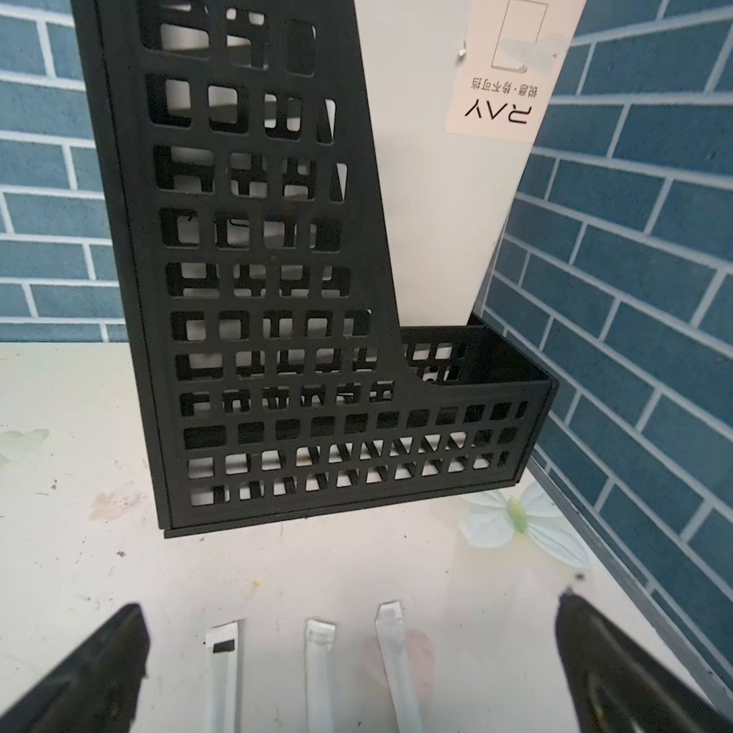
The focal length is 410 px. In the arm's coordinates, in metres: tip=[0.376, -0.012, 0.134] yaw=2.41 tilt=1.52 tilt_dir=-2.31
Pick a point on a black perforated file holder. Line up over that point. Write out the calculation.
Black perforated file holder: at (288, 319)
Going straight down, the gripper lands: below the picture
Offset right in the picture ≈ -0.030 m
Offset up in the picture ≈ 0.148 m
Picture right, in the arm's axes = (cos(yaw), sin(yaw)) = (cos(2.41), sin(2.41)) = (-0.744, 0.668)
Picture up, in the arm's axes = (-sin(yaw), cos(yaw)) = (-0.668, -0.744)
Move = offset right · picture right + offset up · picture up = -0.030 · (-0.744, 0.668) + 0.148 · (-0.668, -0.744) = (-0.077, -0.130) m
New position = tip + move = (0.376, -0.012) + (-0.077, -0.130) = (0.299, -0.142) m
Distance to move = √((-0.077)² + (-0.130)²) = 0.151 m
Lined up to begin with (within 0.02 m)? 0.151 ≥ 0.02, so no
